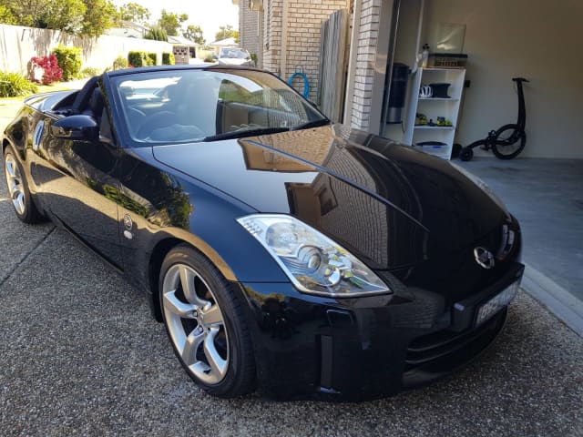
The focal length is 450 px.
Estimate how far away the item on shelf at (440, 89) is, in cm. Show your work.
Edges: (429, 85), (450, 85)
Actual size ≈ 29.5 cm
Size in pixels = 450 - 429 = 21 px
Depth = focal length * actual size / size in pixels = 450 * 29.5 / 21 = 632.1 cm
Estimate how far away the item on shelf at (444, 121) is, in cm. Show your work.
Edges: (435, 121), (452, 121)
Actual size ≈ 24.0 cm
Size in pixels = 452 - 435 = 17 px
Depth = focal length * actual size / size in pixels = 450 * 24.0 / 17 = 635.3 cm
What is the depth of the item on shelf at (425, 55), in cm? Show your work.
Edges: (426, 43), (423, 67)
Actual size ≈ 33.7 cm
Size in pixels = sqrt((426 - 423)^2 + (67 - 43)^2) = 24 px
Depth = focal length * actual size / size in pixels = 450 * 33.7 / 24 = 631.9 cm
